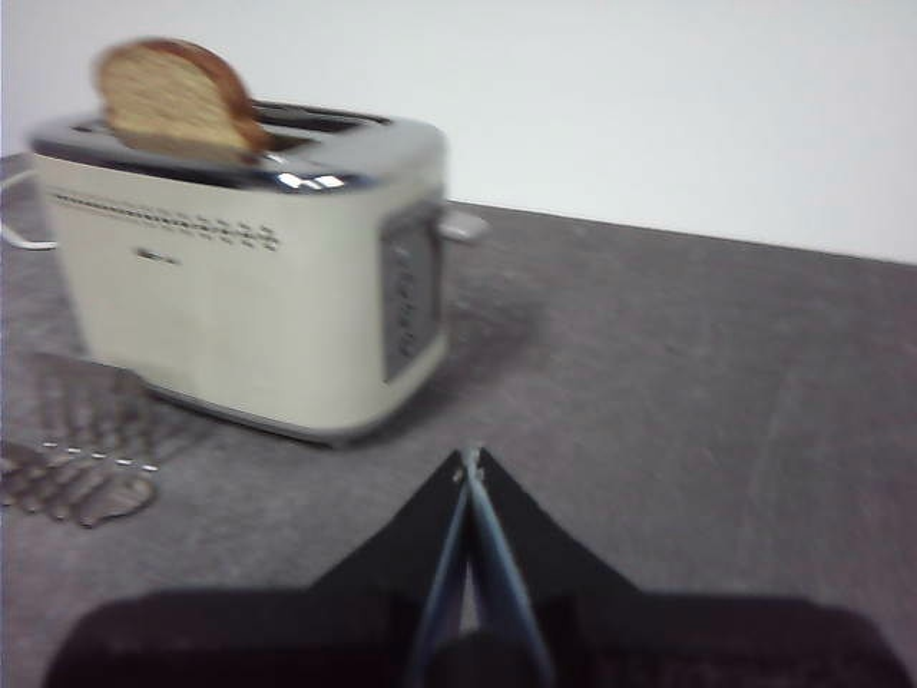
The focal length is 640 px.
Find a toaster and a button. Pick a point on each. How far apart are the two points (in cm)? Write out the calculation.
Toaster: at (244, 271), depth ≈ 35.2 cm
Button: at (462, 225), depth ≈ 39.5 cm
Offset across the image ≈ 12.2 cm
Depth offset = 39.5 - 35.2 = 4.3 cm
Total distance = √(offset across the image² + depth offset²) = √(12.2² + 4.3²) = 12.9 cm
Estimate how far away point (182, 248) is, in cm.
36.1
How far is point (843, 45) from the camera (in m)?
0.626
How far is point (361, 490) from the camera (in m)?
0.384
